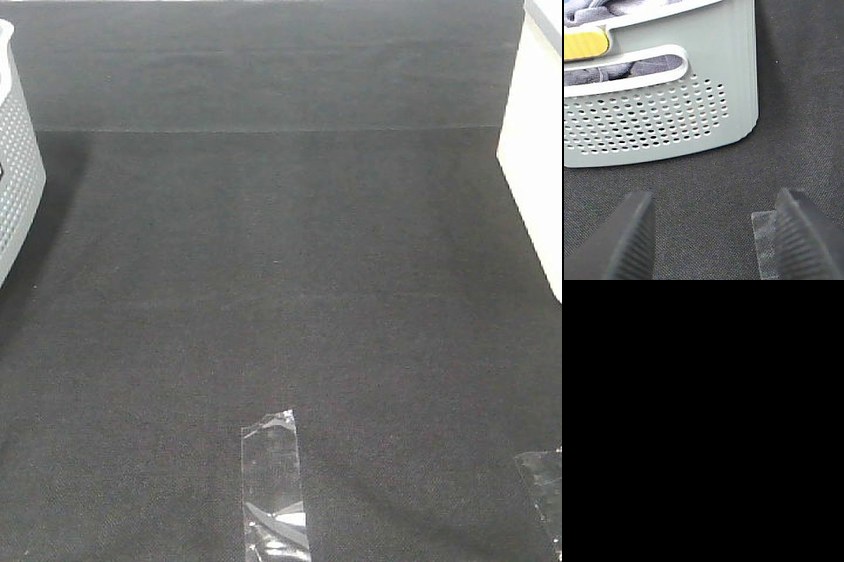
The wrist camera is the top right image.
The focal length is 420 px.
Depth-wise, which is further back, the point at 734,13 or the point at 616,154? My answer is the point at 616,154.
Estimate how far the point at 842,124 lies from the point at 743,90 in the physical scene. Somewhere around 12.3 cm.
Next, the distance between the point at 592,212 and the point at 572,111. About 10.7 cm.
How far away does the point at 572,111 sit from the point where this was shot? Approximately 36.9 cm.
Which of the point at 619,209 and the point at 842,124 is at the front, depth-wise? The point at 619,209 is nearer.
